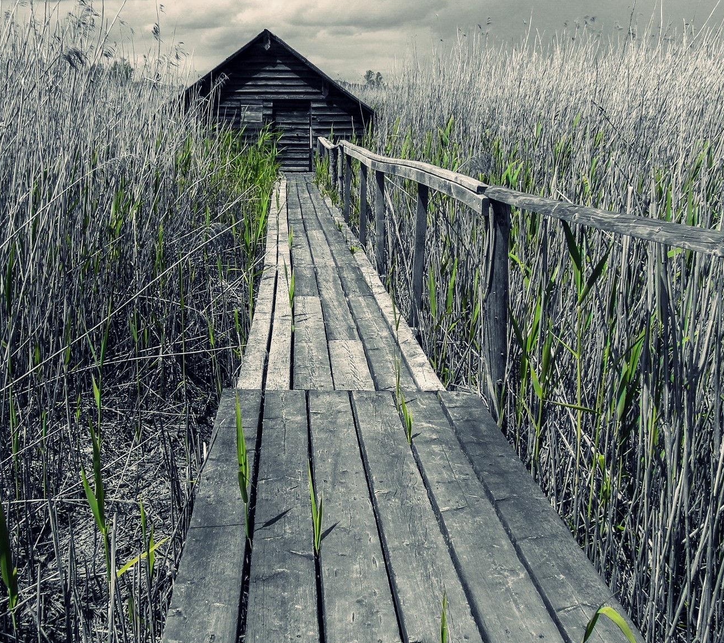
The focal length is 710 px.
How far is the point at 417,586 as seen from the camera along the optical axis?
1465mm

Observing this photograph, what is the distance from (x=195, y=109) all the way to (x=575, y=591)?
590 cm

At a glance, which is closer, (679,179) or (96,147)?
(679,179)

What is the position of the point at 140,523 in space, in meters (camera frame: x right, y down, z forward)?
(-0.81, 0.74, 2.61)

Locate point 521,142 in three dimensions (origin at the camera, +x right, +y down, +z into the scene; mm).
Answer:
(1175, -1326, 5215)

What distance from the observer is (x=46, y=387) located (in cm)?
266

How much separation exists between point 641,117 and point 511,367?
3.66 meters

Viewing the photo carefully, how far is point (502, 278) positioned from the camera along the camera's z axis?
2413mm

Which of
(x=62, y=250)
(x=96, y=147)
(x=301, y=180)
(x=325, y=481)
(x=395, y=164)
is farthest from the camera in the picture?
(x=301, y=180)

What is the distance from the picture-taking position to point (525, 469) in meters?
2.01

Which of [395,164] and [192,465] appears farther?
[395,164]

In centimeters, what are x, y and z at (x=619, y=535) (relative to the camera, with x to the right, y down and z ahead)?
(80, 67, 221)

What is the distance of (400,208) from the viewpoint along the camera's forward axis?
5165 millimetres

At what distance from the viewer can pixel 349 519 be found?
1.72m

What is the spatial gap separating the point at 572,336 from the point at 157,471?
1731 mm

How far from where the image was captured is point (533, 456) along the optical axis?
2132 mm

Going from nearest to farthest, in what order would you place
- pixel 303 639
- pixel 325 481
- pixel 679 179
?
pixel 303 639 → pixel 325 481 → pixel 679 179

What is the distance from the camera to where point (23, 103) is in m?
2.86

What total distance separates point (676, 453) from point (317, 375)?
1.57 metres

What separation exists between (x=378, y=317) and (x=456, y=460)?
1.77m

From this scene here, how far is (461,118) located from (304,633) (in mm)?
7390

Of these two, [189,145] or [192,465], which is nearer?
[192,465]

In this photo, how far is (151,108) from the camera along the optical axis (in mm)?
4793
